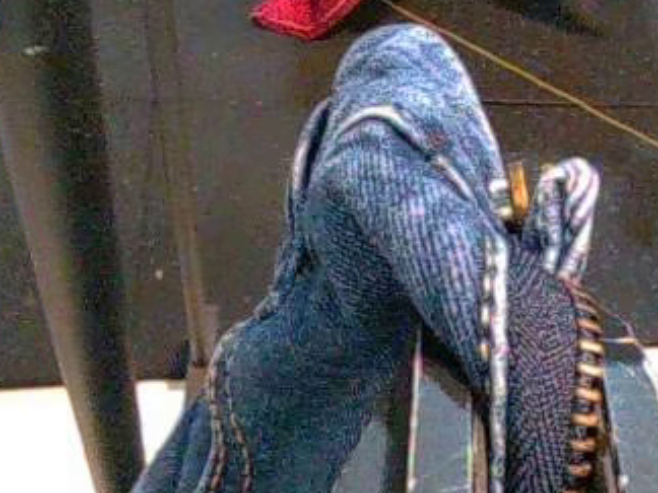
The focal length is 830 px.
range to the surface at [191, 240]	67.1 cm
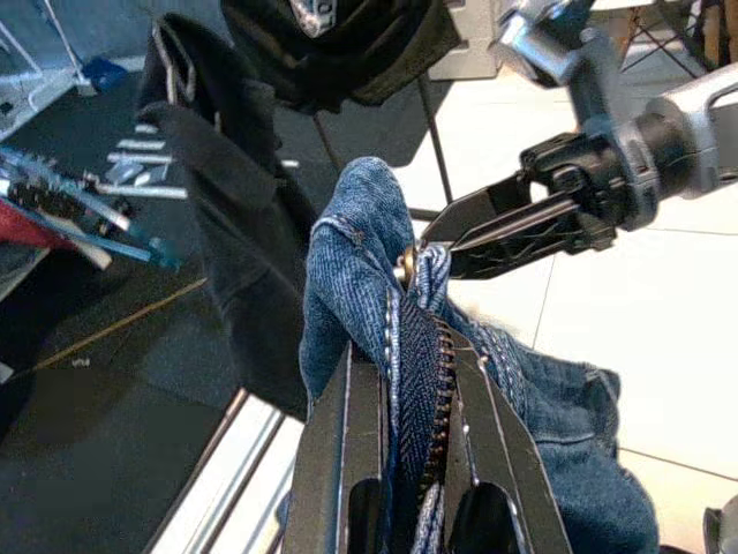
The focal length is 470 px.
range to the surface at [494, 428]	7.2 cm
